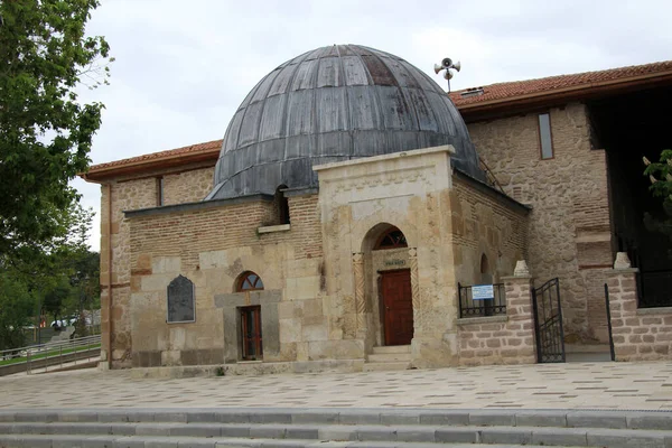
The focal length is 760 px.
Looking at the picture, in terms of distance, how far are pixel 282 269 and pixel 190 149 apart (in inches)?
356

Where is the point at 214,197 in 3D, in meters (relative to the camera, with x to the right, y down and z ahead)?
(-2.99, -0.65, 18.81)

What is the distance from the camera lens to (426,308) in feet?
48.5

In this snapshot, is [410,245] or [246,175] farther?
[246,175]

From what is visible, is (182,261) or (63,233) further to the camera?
(63,233)

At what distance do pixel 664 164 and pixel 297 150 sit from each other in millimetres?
8611

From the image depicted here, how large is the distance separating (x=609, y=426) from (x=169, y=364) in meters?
11.7

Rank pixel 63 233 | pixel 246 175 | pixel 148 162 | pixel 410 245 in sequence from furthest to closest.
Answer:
pixel 63 233 > pixel 148 162 > pixel 246 175 > pixel 410 245

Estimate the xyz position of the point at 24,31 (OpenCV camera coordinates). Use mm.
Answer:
(-5211, -3209, 12773)

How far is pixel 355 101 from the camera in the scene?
1806cm

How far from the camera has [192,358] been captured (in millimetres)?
16719

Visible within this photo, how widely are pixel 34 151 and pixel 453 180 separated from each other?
301 inches

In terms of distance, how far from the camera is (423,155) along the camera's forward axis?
49.3 feet

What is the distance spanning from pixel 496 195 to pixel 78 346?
22441mm

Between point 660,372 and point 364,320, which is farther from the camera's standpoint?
point 364,320

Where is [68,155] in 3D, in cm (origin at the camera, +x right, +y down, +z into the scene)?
(-449, -116, 1286)

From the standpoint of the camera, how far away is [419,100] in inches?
735

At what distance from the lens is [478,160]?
64.6 feet

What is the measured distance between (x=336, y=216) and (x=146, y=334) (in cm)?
524

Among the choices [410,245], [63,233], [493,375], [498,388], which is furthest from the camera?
[63,233]

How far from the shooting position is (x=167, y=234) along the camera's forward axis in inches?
687

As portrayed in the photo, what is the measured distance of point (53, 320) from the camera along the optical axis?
64.8 meters

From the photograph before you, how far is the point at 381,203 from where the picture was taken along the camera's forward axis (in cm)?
1544
